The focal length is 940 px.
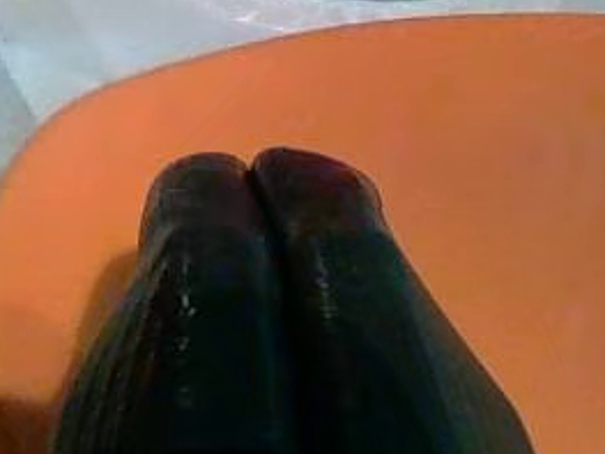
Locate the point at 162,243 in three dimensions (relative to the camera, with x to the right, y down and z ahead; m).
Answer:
(-0.012, 0.001, 0.078)

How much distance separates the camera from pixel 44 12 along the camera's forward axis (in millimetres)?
219

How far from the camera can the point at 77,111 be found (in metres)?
0.16

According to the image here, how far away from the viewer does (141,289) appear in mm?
74

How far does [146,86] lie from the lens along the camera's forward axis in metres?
0.17

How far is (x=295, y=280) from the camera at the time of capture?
0.08 m

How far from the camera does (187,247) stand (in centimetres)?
7.5

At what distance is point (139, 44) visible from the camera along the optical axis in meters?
0.21

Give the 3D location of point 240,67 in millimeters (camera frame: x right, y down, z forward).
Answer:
(-13, -32, 188)

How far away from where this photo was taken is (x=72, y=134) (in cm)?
15.4

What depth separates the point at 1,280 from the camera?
126mm
